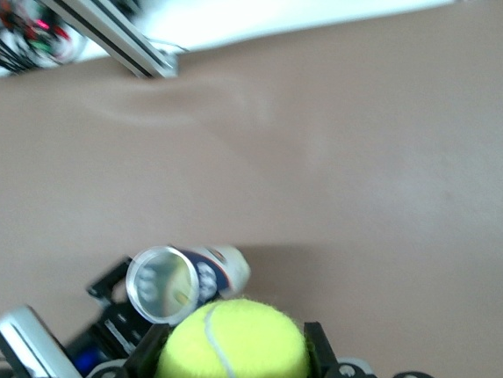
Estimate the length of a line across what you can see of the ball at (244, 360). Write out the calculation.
Real size ≈ 5.7 cm
Endpoints: (158, 360), (309, 360)
Size in pixels = 309 − 158 = 151 px
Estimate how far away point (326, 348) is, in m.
0.13
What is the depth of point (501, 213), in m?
0.47
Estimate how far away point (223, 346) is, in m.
0.12
